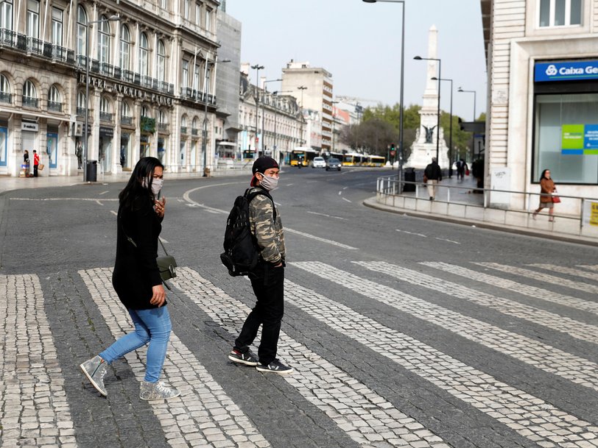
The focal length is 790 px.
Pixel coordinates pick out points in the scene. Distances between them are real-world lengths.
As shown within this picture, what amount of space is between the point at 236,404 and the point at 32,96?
45.5m

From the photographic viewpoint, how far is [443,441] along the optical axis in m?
4.64

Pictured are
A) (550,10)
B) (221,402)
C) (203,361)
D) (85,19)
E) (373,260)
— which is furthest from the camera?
(85,19)

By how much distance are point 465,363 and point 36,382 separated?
3365mm

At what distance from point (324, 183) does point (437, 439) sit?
45.4 m

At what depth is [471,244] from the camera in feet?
53.4

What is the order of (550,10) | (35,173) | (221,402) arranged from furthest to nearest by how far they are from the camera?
(35,173) > (550,10) > (221,402)

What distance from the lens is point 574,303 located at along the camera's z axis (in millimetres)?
9486

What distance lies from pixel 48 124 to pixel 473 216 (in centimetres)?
3263

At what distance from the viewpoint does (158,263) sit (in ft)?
16.9

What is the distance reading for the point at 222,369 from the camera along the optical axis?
614 centimetres

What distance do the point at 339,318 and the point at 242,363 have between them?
2.09 m

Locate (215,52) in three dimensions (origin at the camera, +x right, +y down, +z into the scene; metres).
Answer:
(-8.33, -17.10, 78.30)

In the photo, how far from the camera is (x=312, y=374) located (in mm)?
6064

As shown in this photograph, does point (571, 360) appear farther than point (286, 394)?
Yes

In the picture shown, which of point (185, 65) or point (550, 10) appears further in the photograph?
point (185, 65)

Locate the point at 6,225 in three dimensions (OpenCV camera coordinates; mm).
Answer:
(-6296, 32, 16814)

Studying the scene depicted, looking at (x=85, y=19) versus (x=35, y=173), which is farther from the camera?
(x=85, y=19)

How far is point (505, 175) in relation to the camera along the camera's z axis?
26895 millimetres

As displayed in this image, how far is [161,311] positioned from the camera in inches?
205

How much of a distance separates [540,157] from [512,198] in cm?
576

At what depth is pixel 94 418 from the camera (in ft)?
16.2

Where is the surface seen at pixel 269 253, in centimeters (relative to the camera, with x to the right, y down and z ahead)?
(-22, 21, 574)
